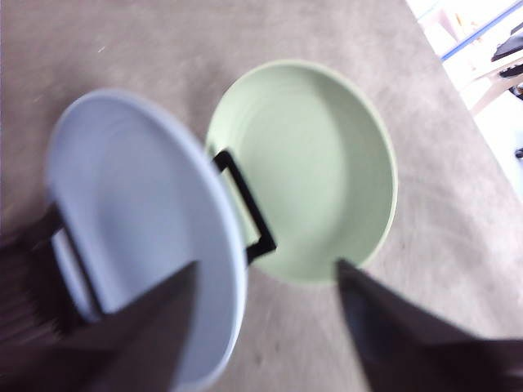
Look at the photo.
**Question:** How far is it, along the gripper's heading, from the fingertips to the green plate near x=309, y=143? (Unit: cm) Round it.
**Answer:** roughly 23 cm

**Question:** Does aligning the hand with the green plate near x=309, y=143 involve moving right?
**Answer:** yes

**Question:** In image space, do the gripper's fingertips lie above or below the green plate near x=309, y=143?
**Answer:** below

